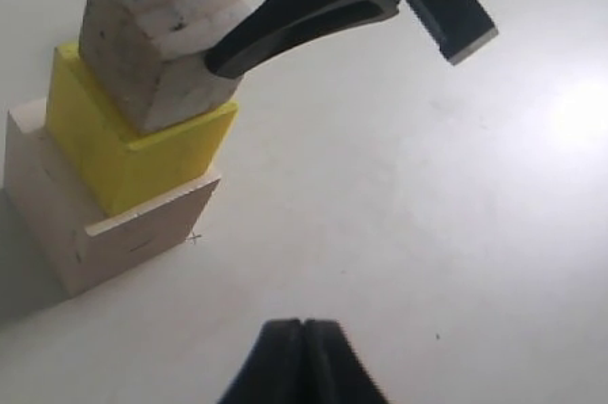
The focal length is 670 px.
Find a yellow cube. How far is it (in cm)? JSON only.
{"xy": [128, 168], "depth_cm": 28.6}
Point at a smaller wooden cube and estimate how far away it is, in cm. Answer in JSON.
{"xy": [160, 8], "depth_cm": 25.5}
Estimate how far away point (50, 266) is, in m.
0.376
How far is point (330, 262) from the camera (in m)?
0.449
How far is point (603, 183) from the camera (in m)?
0.599
